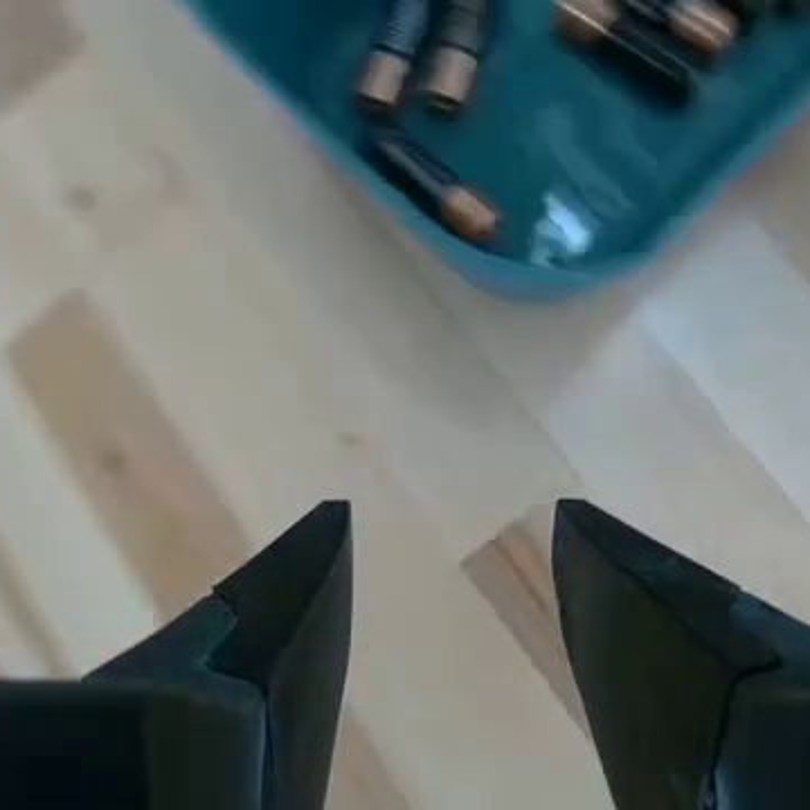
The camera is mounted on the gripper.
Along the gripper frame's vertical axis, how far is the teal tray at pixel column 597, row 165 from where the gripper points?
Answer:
Up by 4.9 cm.
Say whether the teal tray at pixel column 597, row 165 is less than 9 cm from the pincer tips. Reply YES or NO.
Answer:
NO.
